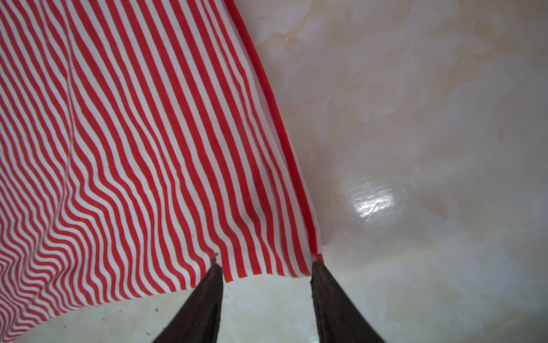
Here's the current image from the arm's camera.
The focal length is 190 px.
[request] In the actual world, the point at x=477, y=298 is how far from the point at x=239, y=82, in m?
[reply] Approximately 0.172 metres.
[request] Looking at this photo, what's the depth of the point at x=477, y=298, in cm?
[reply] Somewhere near 10.4 centimetres.
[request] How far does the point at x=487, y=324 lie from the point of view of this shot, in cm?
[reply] It's about 10.6 centimetres away.
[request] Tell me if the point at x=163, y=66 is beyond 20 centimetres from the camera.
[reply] no
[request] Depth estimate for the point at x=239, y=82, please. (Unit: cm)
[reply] I'd say 10.8 centimetres.
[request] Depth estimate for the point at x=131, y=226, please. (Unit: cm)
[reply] Its depth is about 13.8 centimetres.
